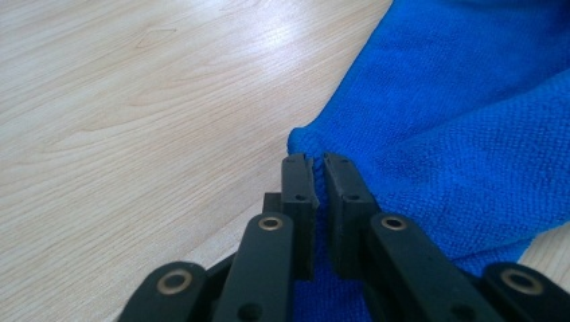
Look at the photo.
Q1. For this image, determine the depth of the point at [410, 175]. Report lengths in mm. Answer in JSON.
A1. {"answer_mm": 116}

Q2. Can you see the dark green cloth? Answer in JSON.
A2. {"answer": false}

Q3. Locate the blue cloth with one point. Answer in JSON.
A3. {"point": [471, 121]}

